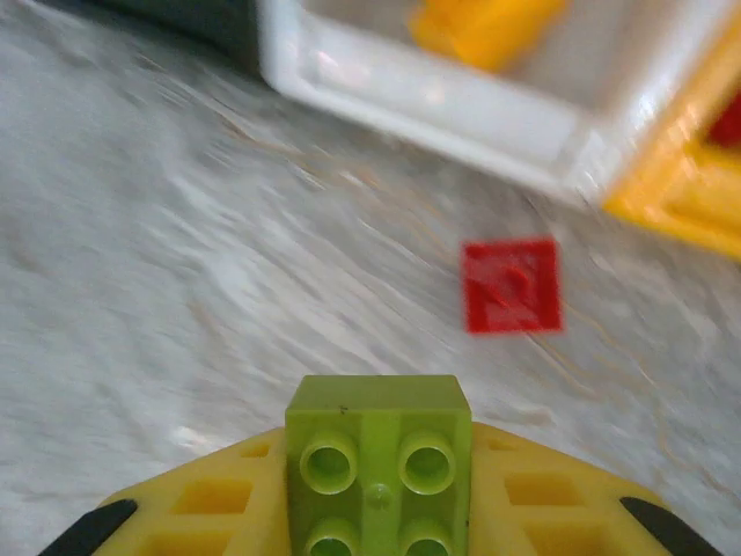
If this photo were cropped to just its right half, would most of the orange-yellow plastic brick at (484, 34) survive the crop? Yes.
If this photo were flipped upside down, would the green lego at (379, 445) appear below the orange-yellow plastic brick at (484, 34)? No.
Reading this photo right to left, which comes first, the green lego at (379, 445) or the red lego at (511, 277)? The red lego.
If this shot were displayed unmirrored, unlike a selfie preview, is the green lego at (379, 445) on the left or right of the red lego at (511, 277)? Left.
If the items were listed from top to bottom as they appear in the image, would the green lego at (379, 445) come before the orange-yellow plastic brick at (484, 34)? No.
